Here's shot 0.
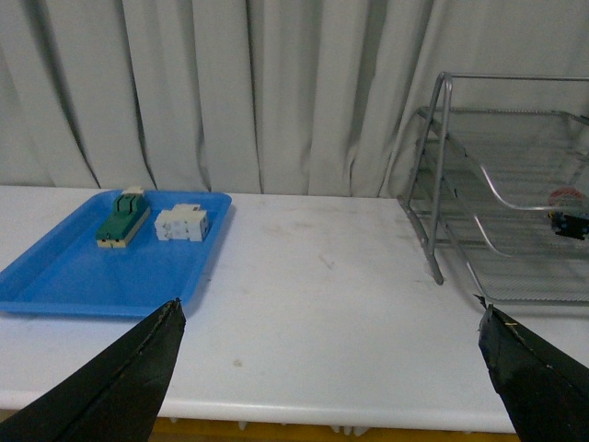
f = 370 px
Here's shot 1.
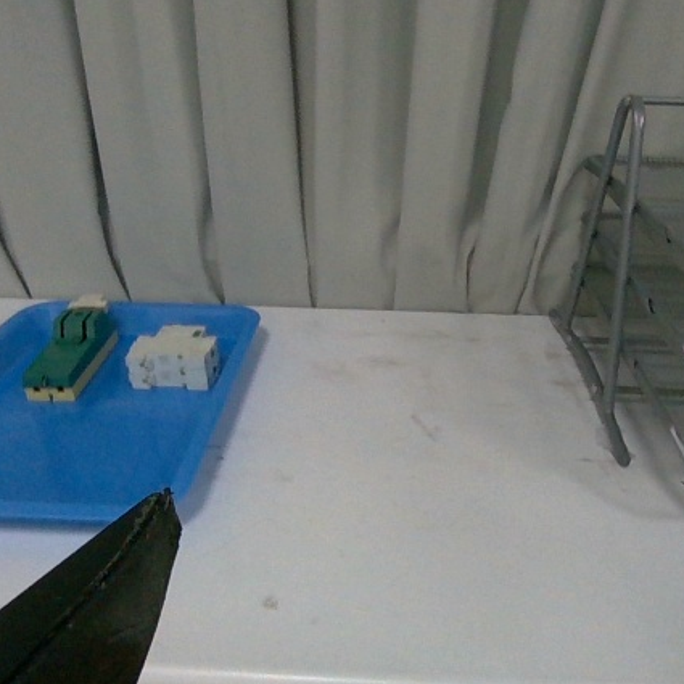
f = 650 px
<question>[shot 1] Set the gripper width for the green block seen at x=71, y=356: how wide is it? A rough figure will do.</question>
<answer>~2 inches</answer>
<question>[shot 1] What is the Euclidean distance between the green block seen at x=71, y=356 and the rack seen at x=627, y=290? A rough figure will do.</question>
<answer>~20 inches</answer>
